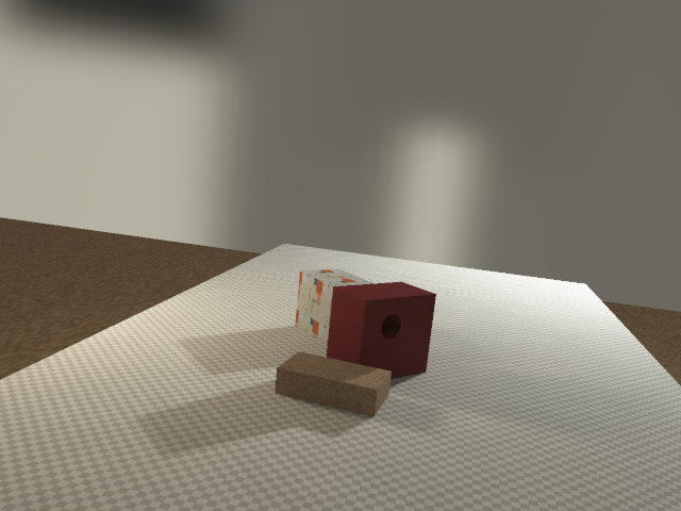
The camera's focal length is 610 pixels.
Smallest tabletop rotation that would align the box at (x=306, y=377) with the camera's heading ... 72°
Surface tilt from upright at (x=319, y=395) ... 0°
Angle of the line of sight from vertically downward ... 80°
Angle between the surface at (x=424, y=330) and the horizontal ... 90°
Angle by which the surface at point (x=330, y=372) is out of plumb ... 90°
